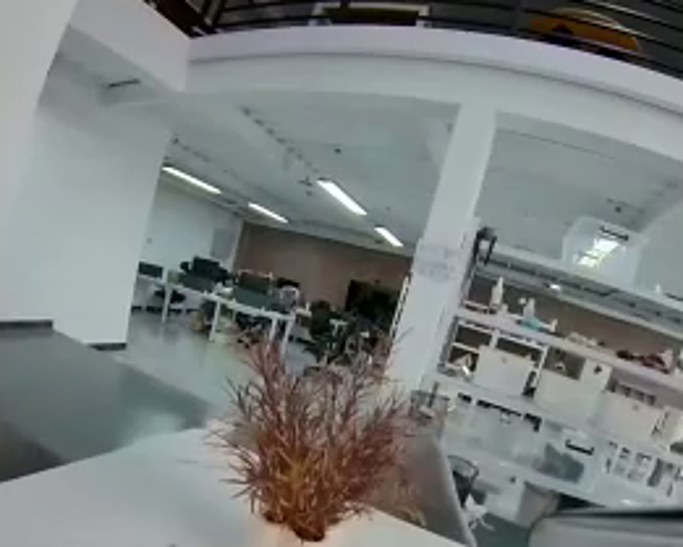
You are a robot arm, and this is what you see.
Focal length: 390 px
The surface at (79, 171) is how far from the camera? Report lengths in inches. 149.8 in or so.
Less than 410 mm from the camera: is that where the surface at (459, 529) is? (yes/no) no
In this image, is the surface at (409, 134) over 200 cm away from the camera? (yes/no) yes
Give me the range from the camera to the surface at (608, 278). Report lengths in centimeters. It's roughly 195.2 cm from the lens.
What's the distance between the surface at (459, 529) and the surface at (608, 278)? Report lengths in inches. Roughly 71.9 in.
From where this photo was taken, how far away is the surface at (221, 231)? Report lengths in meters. The surface at (221, 231) sits about 5.585 m away.
